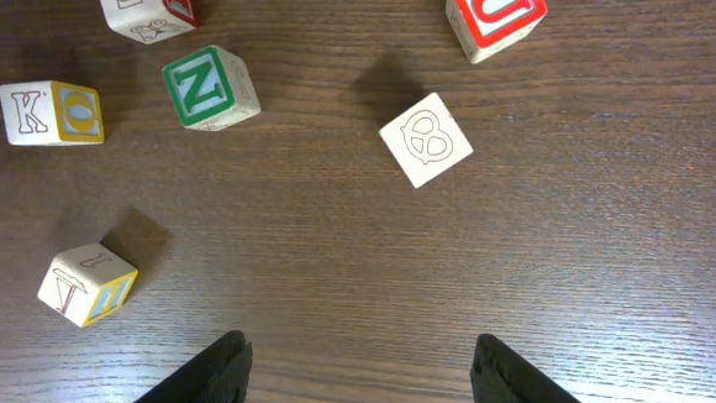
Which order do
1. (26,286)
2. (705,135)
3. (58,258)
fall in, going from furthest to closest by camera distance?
(26,286)
(58,258)
(705,135)

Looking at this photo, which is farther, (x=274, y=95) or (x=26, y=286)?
(x=26, y=286)

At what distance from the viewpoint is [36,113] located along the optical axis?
19.9 cm

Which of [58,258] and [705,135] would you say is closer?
[705,135]

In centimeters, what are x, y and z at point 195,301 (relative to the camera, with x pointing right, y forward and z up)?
(-9.6, 23.5, -5.9)

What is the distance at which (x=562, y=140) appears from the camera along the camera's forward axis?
0.639ft

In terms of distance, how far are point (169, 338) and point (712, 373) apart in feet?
0.967

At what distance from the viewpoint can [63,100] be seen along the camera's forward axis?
0.203 m

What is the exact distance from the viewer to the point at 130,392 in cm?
24.9

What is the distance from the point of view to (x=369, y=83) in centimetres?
20.5

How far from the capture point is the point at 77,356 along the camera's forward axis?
0.252 m

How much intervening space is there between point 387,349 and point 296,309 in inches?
2.16

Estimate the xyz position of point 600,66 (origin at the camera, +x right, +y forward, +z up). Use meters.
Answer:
(0.115, 0.188, 0.064)

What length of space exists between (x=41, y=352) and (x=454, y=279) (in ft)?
0.873

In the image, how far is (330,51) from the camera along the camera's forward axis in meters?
0.206

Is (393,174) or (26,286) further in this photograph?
(26,286)

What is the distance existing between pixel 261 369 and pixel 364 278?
3.32 inches

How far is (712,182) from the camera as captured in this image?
18.7cm

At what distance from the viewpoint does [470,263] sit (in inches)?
8.21

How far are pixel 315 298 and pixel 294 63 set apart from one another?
0.417ft

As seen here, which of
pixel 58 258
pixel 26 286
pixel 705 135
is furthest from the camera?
pixel 26 286

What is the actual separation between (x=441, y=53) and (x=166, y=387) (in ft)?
0.601

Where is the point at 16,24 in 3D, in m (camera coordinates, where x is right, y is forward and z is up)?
(-0.196, 0.229, 0.102)
